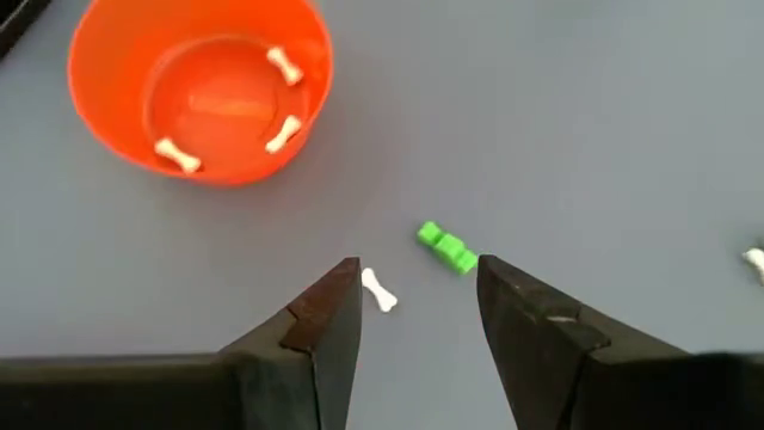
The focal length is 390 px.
The distance from the fingertips to the small white bone at <277, 55> is 17.6 centimeters.
